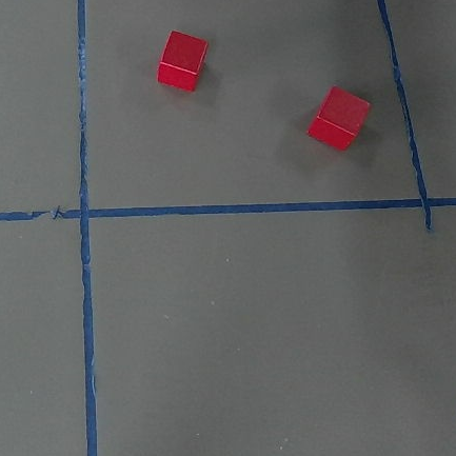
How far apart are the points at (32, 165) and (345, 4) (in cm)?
46.7
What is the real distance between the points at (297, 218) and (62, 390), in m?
0.326
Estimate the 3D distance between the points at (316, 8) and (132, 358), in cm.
51.0
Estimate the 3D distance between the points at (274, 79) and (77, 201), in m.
0.294
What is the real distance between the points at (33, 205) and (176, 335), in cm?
21.6
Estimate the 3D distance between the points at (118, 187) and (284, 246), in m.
0.202
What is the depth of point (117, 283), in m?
0.806
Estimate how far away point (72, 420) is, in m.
0.748
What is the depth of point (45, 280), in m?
0.803
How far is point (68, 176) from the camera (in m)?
0.848
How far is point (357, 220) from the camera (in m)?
0.845
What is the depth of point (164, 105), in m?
0.895
